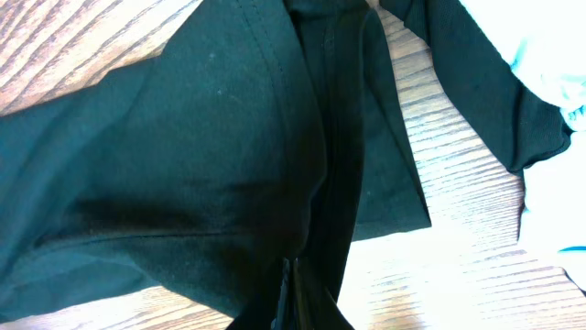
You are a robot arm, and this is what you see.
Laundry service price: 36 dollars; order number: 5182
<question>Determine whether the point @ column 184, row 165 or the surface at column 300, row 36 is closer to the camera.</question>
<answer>the surface at column 300, row 36</answer>
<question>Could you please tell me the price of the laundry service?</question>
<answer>36 dollars</answer>
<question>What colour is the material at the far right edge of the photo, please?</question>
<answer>It is white with a pale bluish tint.</answer>
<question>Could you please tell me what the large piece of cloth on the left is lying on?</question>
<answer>A wood-grain surface</answer>
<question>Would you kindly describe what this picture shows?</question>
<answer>Crumpled dark cloth lies on a light wood-grain surface, with some pale, brightly lit material at the right and a dark gripper tip at the bottom edge.</answer>
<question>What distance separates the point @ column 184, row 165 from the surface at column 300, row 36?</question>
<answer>about 0.115 m</answer>
